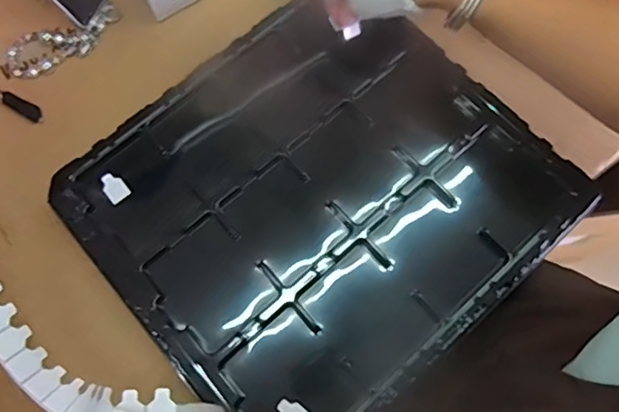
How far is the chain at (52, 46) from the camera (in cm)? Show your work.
Opposite edges: (0, 65), (116, 21)
Actual size ≈ 13.0 cm
Size in the image = √((116 - 0)² + (65 - 21)²) = 124 px
Focal length ≈ 570 px
Distance = focal length · actual size / size in the image = 570 · 13.0 / 124 = 59.8 cm
